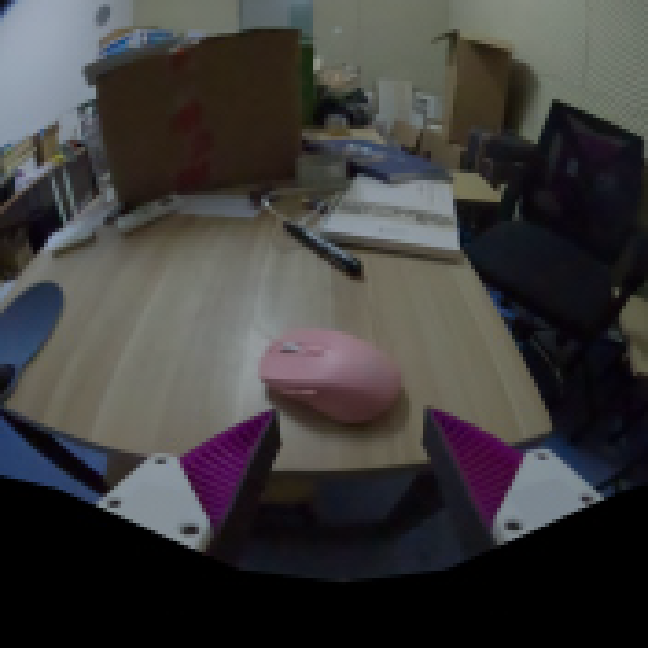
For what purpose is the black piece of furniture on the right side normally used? It is normally used for sitting.
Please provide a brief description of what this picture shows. A gripper with purple ridged pads faces a desk holding a pink computer mouse, a dark pen-like object, a book and a cardboard box, with a black chair to the right.
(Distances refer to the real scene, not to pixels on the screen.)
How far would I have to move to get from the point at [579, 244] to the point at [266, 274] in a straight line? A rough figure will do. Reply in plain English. About 114 centimeters.
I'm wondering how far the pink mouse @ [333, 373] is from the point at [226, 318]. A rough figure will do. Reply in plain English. Close to 14 centimeters.
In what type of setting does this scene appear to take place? A cluttered office or workspace
